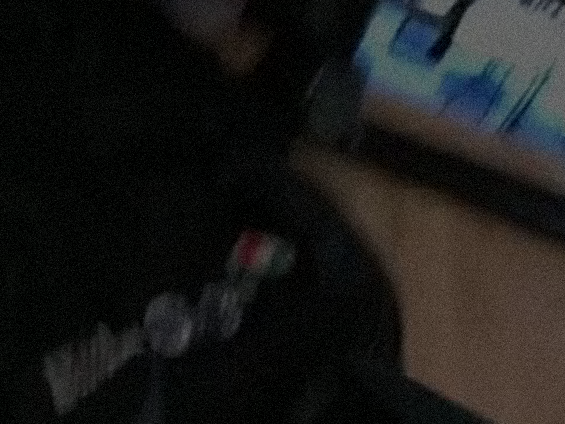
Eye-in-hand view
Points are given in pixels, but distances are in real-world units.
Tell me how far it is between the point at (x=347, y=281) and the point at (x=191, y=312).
8.6 cm
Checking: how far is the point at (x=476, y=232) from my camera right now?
68.4 cm
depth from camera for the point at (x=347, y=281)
40.1 cm
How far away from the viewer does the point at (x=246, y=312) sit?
37.5 cm
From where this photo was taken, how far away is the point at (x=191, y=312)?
36.4 cm
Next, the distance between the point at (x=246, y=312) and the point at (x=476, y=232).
36.1 cm
